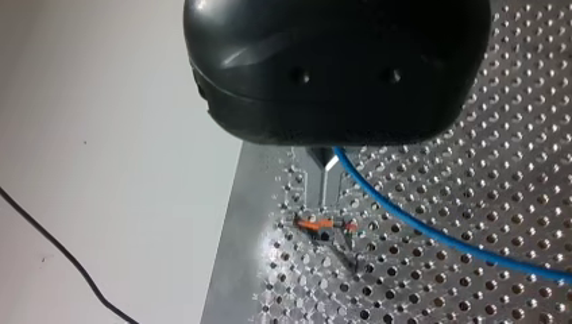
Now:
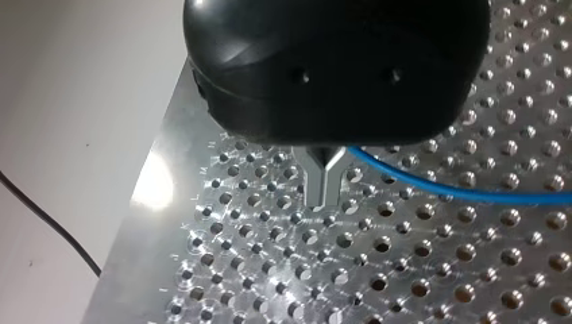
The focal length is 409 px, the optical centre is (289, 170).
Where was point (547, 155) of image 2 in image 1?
[488, 315]
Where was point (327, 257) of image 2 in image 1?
out of view
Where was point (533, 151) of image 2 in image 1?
[480, 311]
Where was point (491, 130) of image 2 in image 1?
[455, 291]
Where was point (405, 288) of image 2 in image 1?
out of view
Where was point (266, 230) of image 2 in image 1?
out of view
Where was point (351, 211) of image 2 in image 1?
out of view
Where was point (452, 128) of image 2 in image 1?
[430, 287]
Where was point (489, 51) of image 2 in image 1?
[457, 225]
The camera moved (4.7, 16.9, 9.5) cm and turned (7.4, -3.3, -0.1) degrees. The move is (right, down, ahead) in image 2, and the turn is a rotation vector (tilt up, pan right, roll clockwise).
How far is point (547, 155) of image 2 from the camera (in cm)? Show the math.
Match in image 1: (488, 315)
Lens distortion: small
Corrected for the turn = (488, 315) rotated by (-7.4, 3.3, 0.1) degrees = (530, 384)
Parallax in y = 384 − 155 = 229 px
Pixels from centre = 384 − 170 = 214 px
Depth = (focal length × move down − pixels from centre × move ahead) / parallax = (409 × 16.9 − 214 × 9.5) / 229 = (6912.1 − 2033) / 229 = 4879.1 / 229 = 21.3 cm
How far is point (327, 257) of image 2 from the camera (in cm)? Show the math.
Match in image 1: out of view, so can't triangulate
Estimated depth ≈ 22.5 cm
